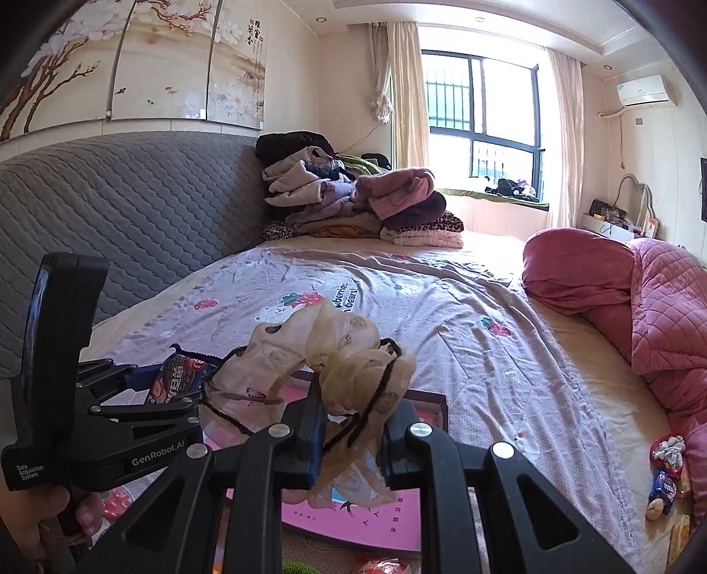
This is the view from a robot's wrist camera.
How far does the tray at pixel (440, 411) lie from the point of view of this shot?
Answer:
34.4 cm
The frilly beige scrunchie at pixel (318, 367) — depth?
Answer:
10.1 cm
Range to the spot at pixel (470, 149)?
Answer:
260.8 cm
